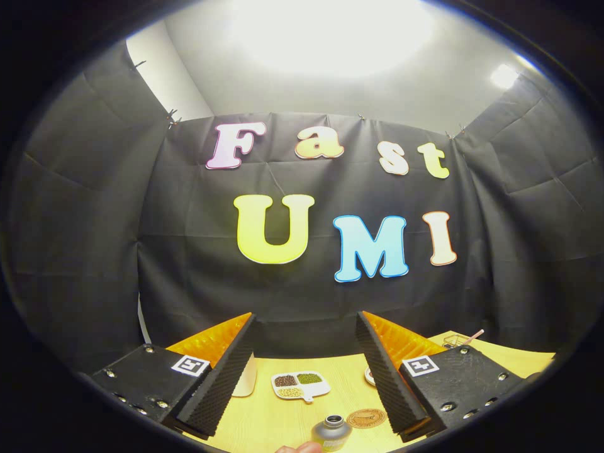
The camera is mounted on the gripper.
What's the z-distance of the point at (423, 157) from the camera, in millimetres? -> 953 millimetres, roughly.
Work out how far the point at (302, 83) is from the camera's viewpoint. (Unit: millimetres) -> That's 1079 millimetres.
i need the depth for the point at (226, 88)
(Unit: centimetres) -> Roughly 108.3 centimetres.
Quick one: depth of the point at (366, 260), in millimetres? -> 741 millimetres from the camera.
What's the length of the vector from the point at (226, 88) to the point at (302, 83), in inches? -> They're about 21.5 inches apart.
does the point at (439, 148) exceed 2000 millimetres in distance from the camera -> no
